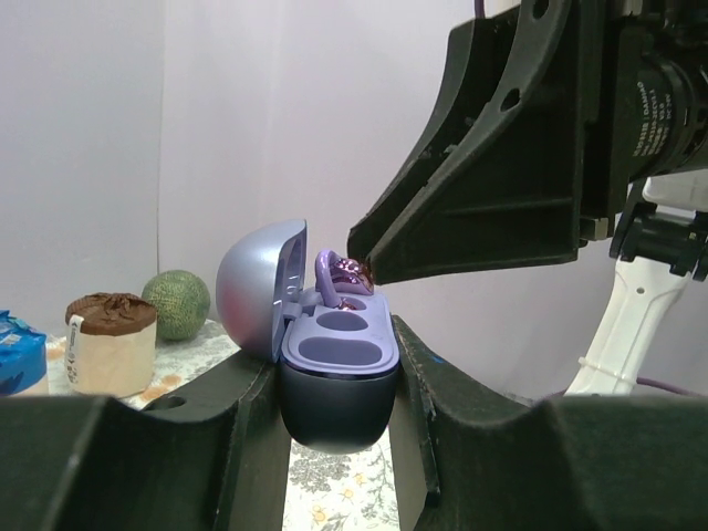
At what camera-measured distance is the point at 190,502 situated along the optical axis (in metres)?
0.05

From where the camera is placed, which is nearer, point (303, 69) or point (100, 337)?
point (100, 337)

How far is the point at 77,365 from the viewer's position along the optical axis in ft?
1.87

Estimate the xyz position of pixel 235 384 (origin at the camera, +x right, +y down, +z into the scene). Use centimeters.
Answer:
(-2.1, 2.2, 8.4)

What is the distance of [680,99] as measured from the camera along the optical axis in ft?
0.58

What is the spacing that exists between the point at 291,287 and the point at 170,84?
857 mm

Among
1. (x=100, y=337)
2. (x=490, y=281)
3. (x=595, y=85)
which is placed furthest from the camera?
(x=490, y=281)

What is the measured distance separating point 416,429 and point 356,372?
0.054ft

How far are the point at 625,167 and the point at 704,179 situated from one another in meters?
0.26

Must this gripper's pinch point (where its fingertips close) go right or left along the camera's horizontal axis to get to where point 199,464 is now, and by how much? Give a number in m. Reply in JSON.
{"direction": "left", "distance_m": 0.016}

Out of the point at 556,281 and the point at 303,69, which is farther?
the point at 303,69

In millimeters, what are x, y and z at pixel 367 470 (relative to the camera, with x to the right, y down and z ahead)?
(28, 250, 537)

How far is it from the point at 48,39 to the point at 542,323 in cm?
87.1

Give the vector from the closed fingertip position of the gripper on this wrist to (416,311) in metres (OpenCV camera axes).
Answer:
(0.126, 0.055, 0.611)

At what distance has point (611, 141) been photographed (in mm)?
159

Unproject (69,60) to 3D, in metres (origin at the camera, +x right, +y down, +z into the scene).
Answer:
(-0.427, -0.324, 0.663)

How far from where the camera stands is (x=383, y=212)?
18.9 cm

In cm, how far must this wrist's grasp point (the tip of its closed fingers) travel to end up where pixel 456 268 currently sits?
5.3

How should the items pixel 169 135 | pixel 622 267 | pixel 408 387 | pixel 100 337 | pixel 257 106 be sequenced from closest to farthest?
1. pixel 408 387
2. pixel 622 267
3. pixel 100 337
4. pixel 257 106
5. pixel 169 135

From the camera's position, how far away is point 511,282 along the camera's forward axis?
698mm

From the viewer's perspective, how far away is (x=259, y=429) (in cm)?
7.9

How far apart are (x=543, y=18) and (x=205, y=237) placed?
0.82 m

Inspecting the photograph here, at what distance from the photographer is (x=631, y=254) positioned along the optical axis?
45.0cm

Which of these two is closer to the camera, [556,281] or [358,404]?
[358,404]

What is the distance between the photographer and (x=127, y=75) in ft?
2.50

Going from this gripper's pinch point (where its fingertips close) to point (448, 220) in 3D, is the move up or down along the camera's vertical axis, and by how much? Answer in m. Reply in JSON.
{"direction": "up", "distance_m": 0.036}

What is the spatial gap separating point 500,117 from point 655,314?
38.0cm
